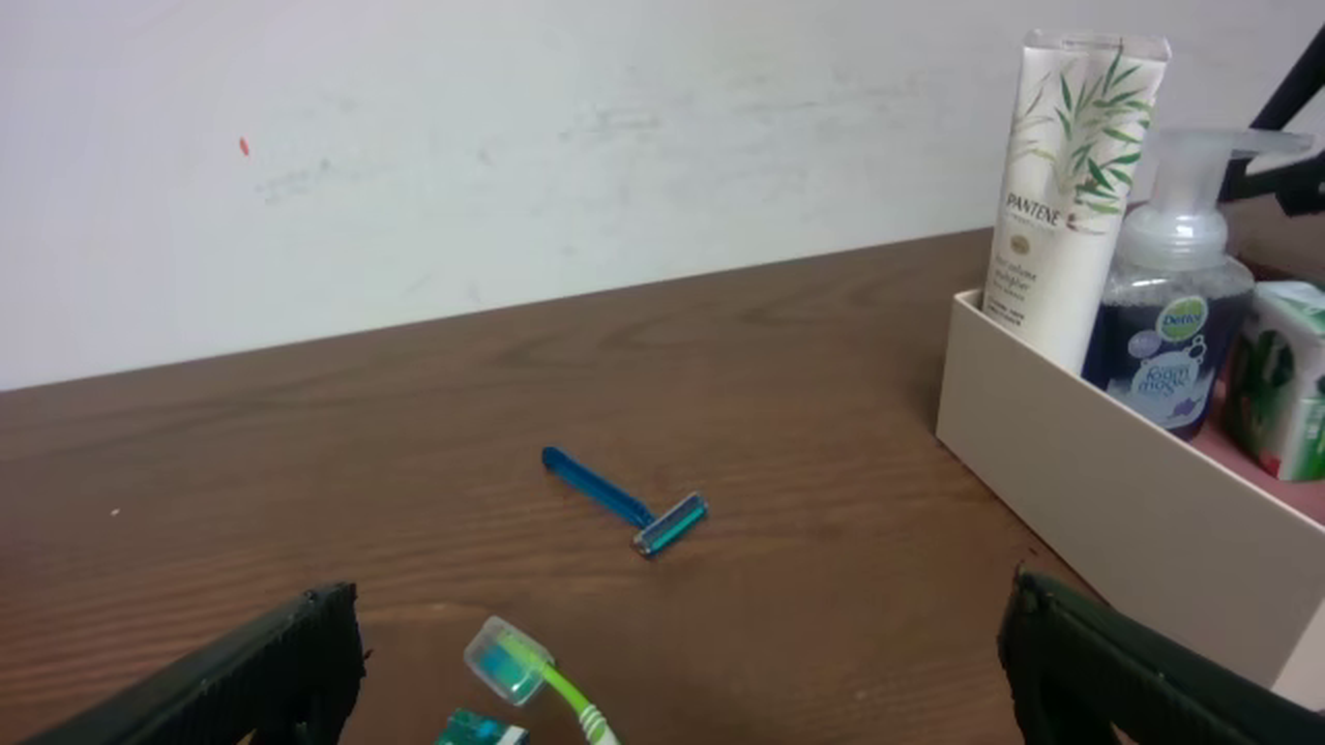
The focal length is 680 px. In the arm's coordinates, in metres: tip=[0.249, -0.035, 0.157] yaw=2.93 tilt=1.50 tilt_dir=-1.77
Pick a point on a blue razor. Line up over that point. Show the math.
Blue razor: pixel (665, 528)
Where the gripper would land: below the image
Error right in the image ≈ -0.013 m
Error up in the image ≈ 0.186 m
Image right, in the arm's axes = (cos(yaw), sin(yaw)) = (cos(2.93), sin(2.93)) = (-0.978, 0.210)
Image up, in the arm's axes = (-sin(yaw), cos(yaw)) = (-0.210, -0.978)
Move = error right × image right + error up × image up = -0.013 × (-0.978, 0.210) + 0.186 × (-0.210, -0.978) = (-0.026, -0.185) m
Goal = tip + move = (0.249, -0.035) + (-0.026, -0.185) = (0.223, -0.220) m
Length of the move = √((-0.026)² + (-0.185)²) = 0.187 m
Lined up already (within 0.02 m)? 0.187 ≥ 0.02, so no
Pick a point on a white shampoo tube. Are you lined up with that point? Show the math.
White shampoo tube: pixel (1092, 73)
Where the gripper would land: below the image
Error right in the image ≈ 0.168 m
Error up in the image ≈ 0.219 m
Image right, in the arm's axes = (cos(yaw), sin(yaw)) = (cos(2.93), sin(2.93)) = (-0.978, 0.210)
Image up, in the arm's axes = (-sin(yaw), cos(yaw)) = (-0.210, -0.978)
Move = error right × image right + error up × image up = 0.168 × (-0.978, 0.210) + 0.219 × (-0.210, -0.978) = (-0.210, -0.179) m
Goal = tip + move = (0.249, -0.035) + (-0.210, -0.179) = (0.039, -0.214) m
Length of the move = √((-0.210)² + (-0.179)²) = 0.276 m
Lined up (within 0.02 m)? 0.276 ≥ 0.02, so no
